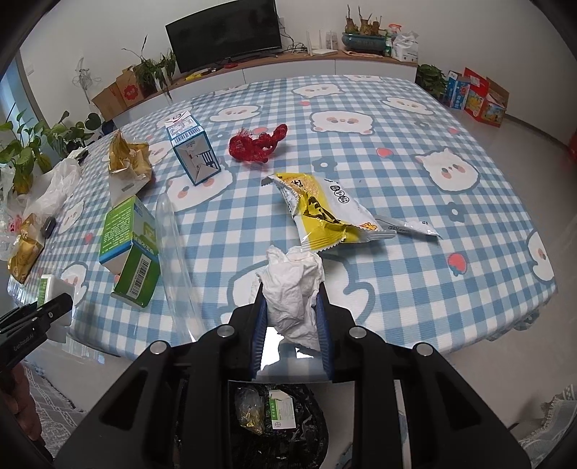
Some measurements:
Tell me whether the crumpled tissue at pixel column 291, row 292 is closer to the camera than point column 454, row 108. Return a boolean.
true
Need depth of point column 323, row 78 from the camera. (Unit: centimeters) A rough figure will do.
around 45 cm
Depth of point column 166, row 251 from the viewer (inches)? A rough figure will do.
around 8 in
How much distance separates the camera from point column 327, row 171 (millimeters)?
around 249 mm
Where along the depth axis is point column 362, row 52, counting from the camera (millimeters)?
around 1044 mm
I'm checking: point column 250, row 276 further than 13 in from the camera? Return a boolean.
false
